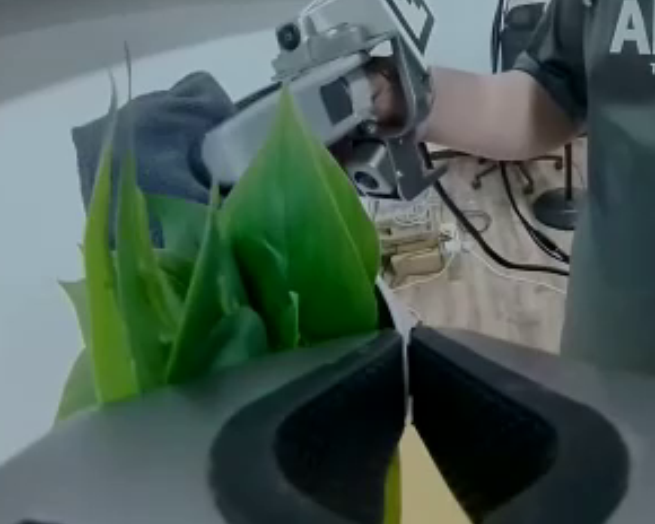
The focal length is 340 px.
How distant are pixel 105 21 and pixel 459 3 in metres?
2.231

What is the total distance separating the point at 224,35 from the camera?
82.6 centimetres

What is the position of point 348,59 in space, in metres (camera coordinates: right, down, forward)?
(0.008, -0.101, 0.151)

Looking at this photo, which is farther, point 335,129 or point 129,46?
point 129,46

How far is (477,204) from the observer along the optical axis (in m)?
2.086

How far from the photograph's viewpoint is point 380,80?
17.2cm

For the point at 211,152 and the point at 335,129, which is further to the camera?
the point at 335,129

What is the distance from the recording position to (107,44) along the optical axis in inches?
20.98

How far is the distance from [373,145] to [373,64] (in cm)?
5.1

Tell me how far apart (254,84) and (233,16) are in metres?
0.217

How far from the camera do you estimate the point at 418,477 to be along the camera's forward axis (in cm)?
45.0

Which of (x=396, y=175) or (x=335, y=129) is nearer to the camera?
(x=335, y=129)

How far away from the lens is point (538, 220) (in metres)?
1.784

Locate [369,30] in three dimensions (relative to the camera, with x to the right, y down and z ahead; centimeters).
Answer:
(2.0, -13.1, 16.4)

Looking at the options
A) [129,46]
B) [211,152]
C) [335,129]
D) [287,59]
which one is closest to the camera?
[211,152]

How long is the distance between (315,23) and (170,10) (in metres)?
0.732

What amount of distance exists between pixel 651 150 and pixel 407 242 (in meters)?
1.677

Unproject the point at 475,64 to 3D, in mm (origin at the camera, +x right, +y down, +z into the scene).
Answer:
(1024, -1378, 1959)

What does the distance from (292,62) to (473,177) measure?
2463 mm

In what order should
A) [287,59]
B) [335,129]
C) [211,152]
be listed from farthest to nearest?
[287,59]
[335,129]
[211,152]

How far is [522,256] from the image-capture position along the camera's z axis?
1629 millimetres

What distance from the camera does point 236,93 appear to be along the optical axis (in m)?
0.891

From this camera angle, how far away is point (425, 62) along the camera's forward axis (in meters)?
0.173
